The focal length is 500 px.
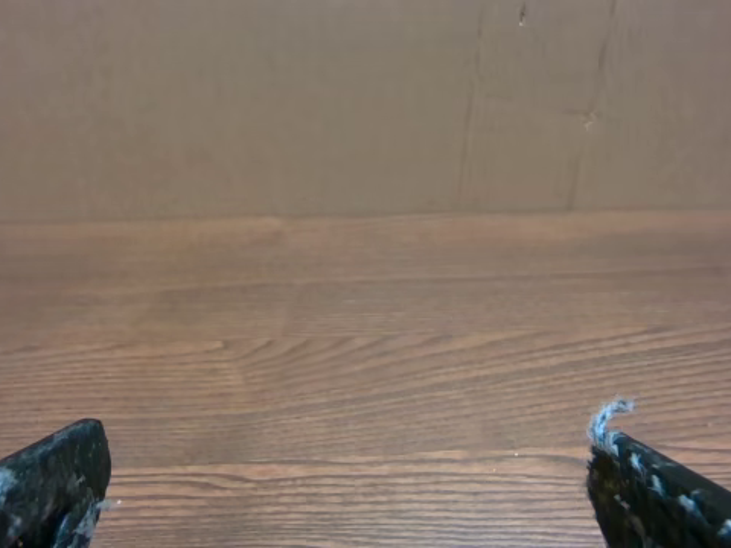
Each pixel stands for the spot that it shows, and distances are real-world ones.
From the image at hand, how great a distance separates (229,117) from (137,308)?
250mm

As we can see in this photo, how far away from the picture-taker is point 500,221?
61.0cm

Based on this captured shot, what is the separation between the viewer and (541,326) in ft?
1.375

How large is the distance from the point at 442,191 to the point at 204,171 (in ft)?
0.960

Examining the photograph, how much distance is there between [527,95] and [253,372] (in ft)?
1.448

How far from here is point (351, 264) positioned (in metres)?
0.515

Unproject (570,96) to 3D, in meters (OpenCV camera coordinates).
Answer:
(0.238, -0.207, 0.578)

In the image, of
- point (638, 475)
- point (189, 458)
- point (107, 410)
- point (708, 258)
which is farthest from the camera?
point (708, 258)

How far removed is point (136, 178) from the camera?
59.2 centimetres

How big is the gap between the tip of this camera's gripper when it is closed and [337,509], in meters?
0.200

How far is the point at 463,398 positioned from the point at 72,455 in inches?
11.58

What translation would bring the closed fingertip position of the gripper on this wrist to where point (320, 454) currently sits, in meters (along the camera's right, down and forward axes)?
(-0.025, 0.077, 0.208)

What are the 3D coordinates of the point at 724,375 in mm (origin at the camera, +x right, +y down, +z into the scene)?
(265, 75, 367)

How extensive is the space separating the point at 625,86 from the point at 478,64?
0.580 ft

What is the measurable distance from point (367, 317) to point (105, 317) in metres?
0.229

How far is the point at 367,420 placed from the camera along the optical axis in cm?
32.7

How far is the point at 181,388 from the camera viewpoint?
1.153 feet

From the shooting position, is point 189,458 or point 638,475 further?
point 189,458

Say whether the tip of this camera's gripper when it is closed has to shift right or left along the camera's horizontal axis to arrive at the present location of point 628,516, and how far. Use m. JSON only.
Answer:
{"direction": "right", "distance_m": 0.047}

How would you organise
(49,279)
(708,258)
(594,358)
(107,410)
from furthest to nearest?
(708,258), (49,279), (594,358), (107,410)

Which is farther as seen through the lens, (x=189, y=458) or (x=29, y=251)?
(x=29, y=251)

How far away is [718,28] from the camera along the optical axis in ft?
1.809

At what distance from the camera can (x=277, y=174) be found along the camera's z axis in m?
0.601

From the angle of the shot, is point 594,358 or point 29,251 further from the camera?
point 29,251

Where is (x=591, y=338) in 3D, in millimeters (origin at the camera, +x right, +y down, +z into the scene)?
(184, 53, 405)

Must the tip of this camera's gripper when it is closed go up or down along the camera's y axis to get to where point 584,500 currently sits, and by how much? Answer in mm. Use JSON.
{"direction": "down", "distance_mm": 93}

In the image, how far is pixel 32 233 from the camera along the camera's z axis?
577mm
